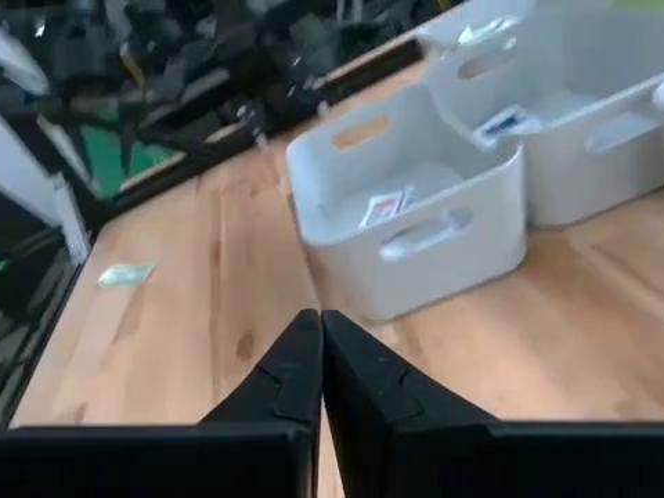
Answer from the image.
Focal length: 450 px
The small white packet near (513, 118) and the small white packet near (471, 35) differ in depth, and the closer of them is the small white packet near (513, 118).
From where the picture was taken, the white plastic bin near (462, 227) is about 26.5 cm away.
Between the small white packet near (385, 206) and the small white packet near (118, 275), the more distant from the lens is the small white packet near (118, 275).
